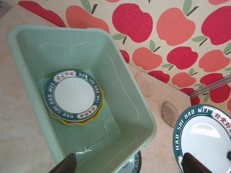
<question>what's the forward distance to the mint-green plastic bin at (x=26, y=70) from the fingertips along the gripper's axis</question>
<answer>14.7cm.</answer>
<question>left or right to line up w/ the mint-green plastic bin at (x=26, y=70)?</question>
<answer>Left.</answer>
